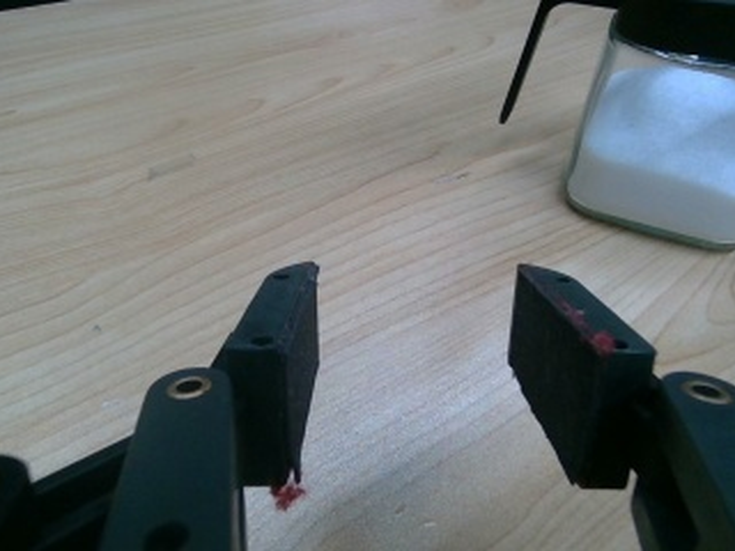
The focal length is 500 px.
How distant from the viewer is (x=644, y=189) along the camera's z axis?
0.276 m

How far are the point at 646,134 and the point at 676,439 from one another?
246 mm

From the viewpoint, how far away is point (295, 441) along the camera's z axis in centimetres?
8.0

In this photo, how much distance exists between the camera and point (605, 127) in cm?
27.3

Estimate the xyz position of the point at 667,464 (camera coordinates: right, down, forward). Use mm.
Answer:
(40, 26, 67)

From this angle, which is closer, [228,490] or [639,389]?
[228,490]

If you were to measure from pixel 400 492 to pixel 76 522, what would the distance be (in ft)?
0.468

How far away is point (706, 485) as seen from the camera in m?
0.054

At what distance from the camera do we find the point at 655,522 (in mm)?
67

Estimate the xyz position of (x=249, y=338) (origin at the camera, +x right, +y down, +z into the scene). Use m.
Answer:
(-0.017, 0.009, 0.073)

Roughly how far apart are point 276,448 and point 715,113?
272mm

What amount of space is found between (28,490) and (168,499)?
0.018 meters

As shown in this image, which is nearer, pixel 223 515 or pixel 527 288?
pixel 223 515

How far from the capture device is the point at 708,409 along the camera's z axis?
0.065m

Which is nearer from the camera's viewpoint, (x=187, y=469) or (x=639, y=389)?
(x=187, y=469)

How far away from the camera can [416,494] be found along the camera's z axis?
184 mm

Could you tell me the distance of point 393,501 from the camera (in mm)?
181

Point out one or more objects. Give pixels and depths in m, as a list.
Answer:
- jar (685, 148): 0.257 m
